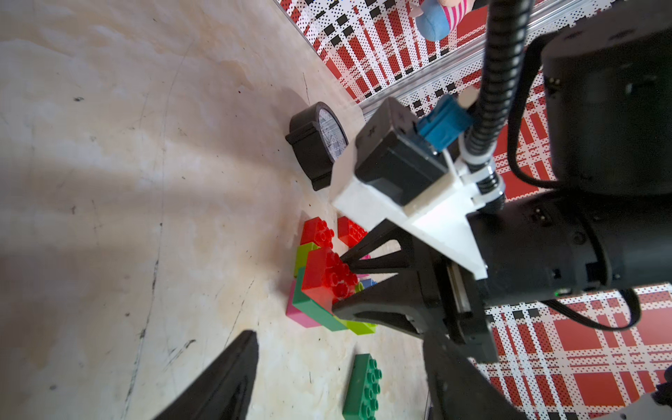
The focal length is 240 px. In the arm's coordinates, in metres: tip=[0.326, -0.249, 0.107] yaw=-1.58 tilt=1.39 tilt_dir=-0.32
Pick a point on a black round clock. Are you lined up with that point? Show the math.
Black round clock: pixel (320, 146)
Where the gripper would land if lowered straight down: (190, 368)
Gap right in the image ≈ 0.042 m
Gap up in the image ≈ 0.221 m
Image right, in the arm's axes = (cos(yaw), sin(yaw)) = (cos(-1.58), sin(-1.58)) = (-0.009, -1.000)
Image up, in the arm's axes = (-sin(yaw), cos(yaw)) = (1.000, -0.009)
Move = gap right × image right + gap up × image up = 0.042 × (-0.009, -1.000) + 0.221 × (1.000, -0.009) = (0.221, -0.044) m
New position = tip + move = (0.326, -0.249) + (0.221, -0.044) = (0.547, -0.293) m
Length of the move = √(0.221² + (-0.044)²) = 0.225 m
Lined up (within 0.02 m)? 0.225 ≥ 0.02, so no
